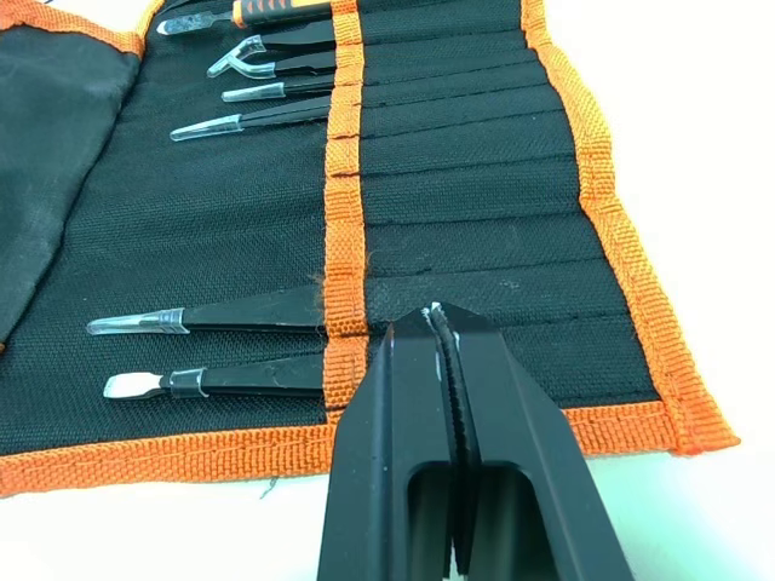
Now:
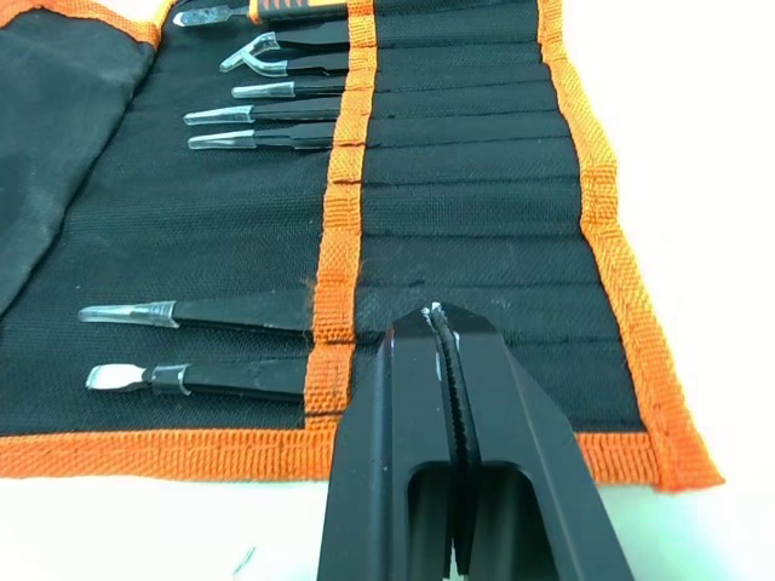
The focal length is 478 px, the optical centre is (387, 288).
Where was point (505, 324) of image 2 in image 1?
[515, 305]
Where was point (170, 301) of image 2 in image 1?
[178, 308]
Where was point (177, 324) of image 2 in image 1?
[188, 330]
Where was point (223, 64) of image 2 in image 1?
[210, 70]
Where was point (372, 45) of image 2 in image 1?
[358, 42]
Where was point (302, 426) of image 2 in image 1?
[324, 421]
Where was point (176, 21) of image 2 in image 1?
[159, 29]
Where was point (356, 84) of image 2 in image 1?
[345, 79]
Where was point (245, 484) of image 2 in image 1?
[271, 482]
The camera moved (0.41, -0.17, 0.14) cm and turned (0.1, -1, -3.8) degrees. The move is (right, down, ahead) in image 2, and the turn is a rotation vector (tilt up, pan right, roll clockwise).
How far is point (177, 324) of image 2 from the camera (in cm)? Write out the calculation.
Match in image 1: (188, 330)
Lens distortion: small
Corrected for the turn = (188, 330) rotated by (-0.1, 1, 3.8) degrees = (195, 318)
Shift in x = 195 − 177 = 18 px
Pixels from centre = 195 − 387 = -192 px
Depth = (focal length × move right − pixels from centre × move ahead) ÷ shift = (478 × 0.41 − (-192) × 0.14) ÷ 18 = (195.98 − (-26.88)) ÷ 18 = 222.86 ÷ 18 = 12.4 cm
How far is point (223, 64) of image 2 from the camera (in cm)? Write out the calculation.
Match in image 1: (210, 70)
Lens distortion: small
Corrected for the turn = (210, 70) rotated by (-0.1, 1, 3.8) degrees = (234, 61)
Shift in x = 234 − 223 = 11 px
Pixels from centre = 234 − 387 = -153 px
Depth = (focal length × move right − pixels from centre × move ahead) ÷ shift = (478 × 0.41 − (-153) × 0.14) ÷ 11 = (195.98 − (-21.42)) ÷ 11 = 217.4 ÷ 11 = 19.8 cm
